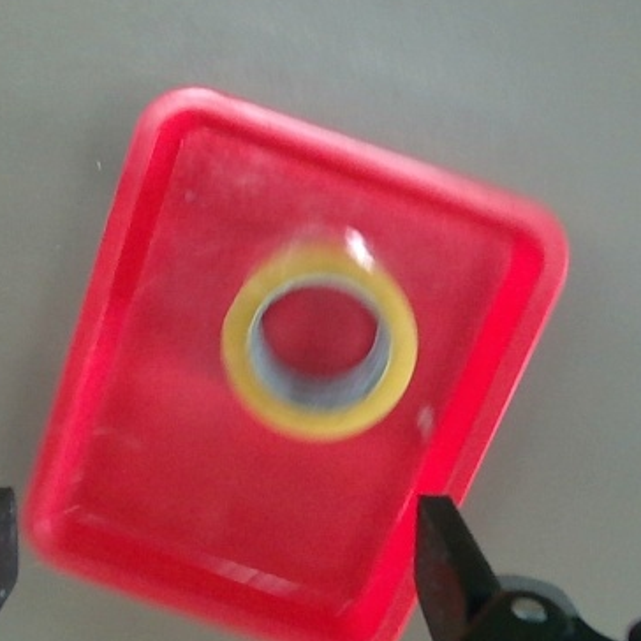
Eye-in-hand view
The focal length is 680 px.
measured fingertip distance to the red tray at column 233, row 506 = 33 cm
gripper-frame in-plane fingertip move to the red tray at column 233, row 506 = 1 cm left, 14 cm down
